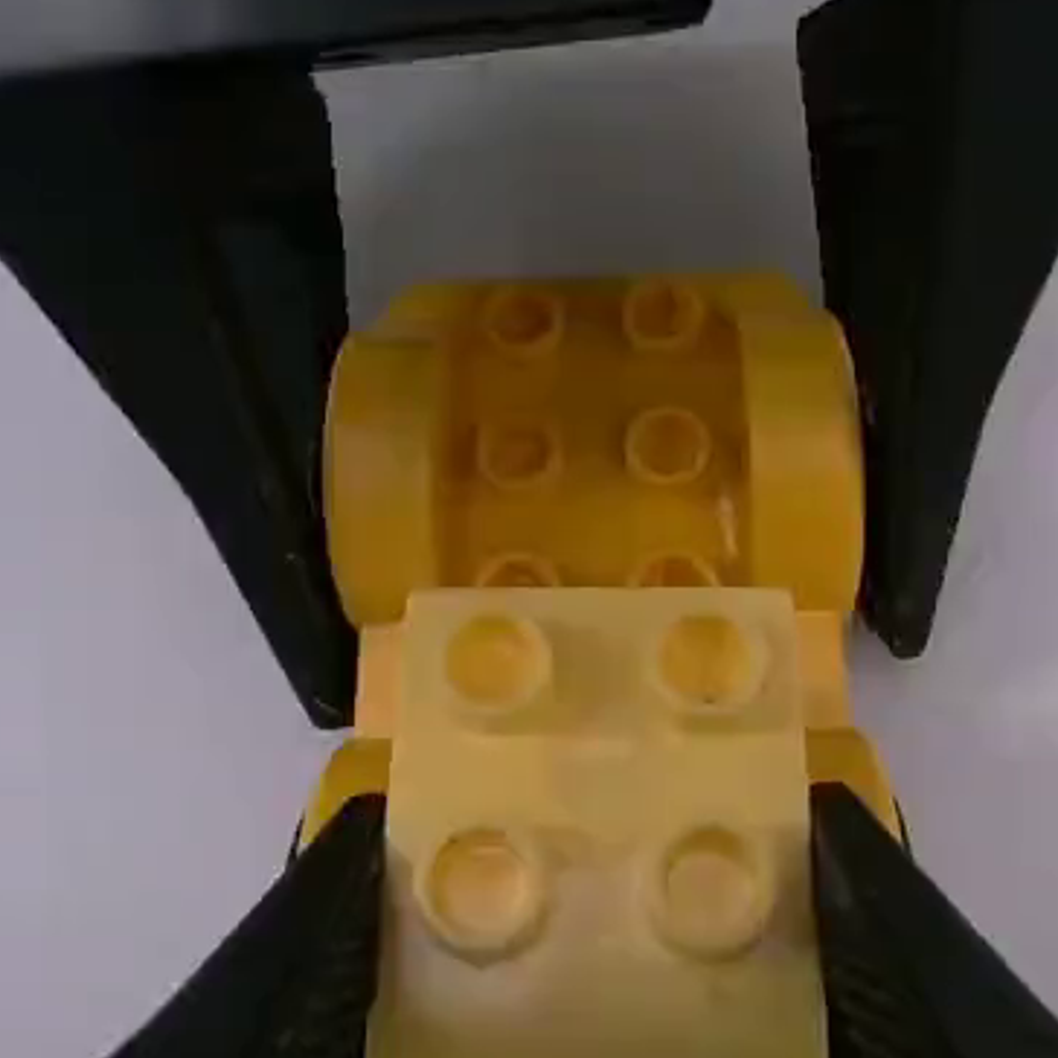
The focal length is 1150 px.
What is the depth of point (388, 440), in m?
0.107
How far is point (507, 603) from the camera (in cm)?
9.5
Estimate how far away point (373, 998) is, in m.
0.079
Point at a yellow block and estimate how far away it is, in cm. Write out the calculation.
Position in the image: (594, 949)
Endpoints: (388, 854), (806, 854)
Span in the image = 806 - 388 = 418 px
Actual span ~ 3.1 cm
Distance from the camera = focal length * actual span / span in the image = 1150 * 3.1 / 418 = 8.5 cm
